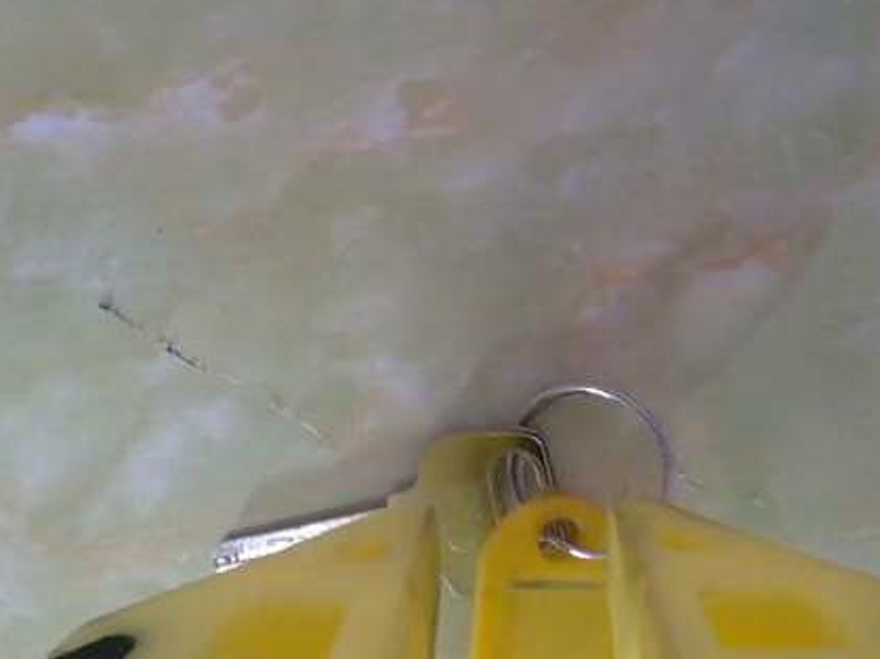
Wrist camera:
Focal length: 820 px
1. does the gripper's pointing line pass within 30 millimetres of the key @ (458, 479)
Yes.
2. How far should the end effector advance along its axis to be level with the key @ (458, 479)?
The key @ (458, 479) is 2.4 centimetres ahead.
